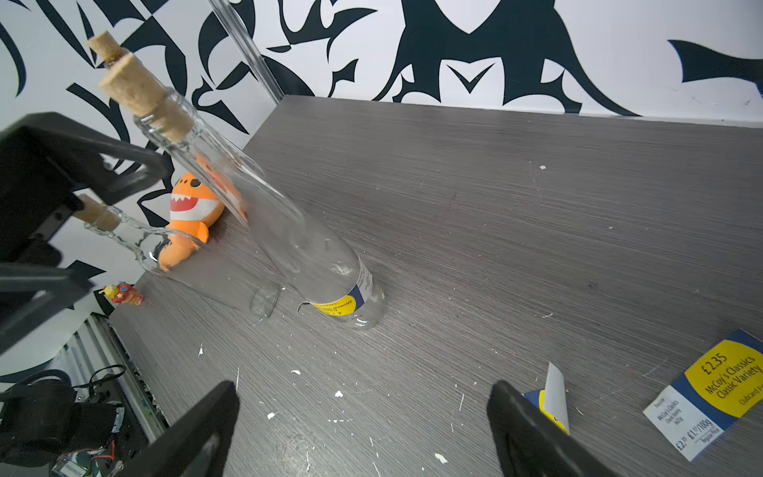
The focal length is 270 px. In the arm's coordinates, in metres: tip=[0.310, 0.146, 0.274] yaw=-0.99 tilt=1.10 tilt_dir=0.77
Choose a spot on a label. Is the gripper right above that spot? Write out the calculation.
Label: pixel (351, 302)
Spot straight below the gripper: (453, 423)
Error right in the image ~ -0.079 m
Error up in the image ~ 0.101 m
Image right, in the arm's axes = (cos(yaw), sin(yaw)) = (cos(-0.99), sin(-0.99)) = (0.549, -0.836)
Image up, in the arm's axes = (-sin(yaw), cos(yaw)) = (0.836, 0.549)
Move = error right * image right + error up * image up = -0.079 * (0.549, -0.836) + 0.101 * (0.836, 0.549) = (0.041, 0.121) m
Goal = tip + move = (0.310, 0.146) + (0.041, 0.121) = (0.351, 0.267) m
Distance to move = sqrt(0.041**2 + 0.121**2) = 0.128 m
Lined up (within 0.02 m)? 0.128 >= 0.02, so no
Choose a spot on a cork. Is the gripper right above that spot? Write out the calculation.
Cork: pixel (131, 85)
Spot straight below the gripper: (453, 423)
Error right in the image ~ -0.087 m
Error up in the image ~ 0.112 m
Image right, in the arm's axes = (cos(yaw), sin(yaw)) = (cos(-0.99), sin(-0.99)) = (0.549, -0.836)
Image up, in the arm's axes = (-sin(yaw), cos(yaw)) = (0.836, 0.549)
Move = error right * image right + error up * image up = -0.087 * (0.549, -0.836) + 0.112 * (0.836, 0.549) = (0.046, 0.134) m
Goal = tip + move = (0.310, 0.146) + (0.046, 0.134) = (0.356, 0.280) m
Distance to move = sqrt(0.046**2 + 0.134**2) = 0.142 m
Lined up (within 0.02 m)? 0.142 >= 0.02, so no
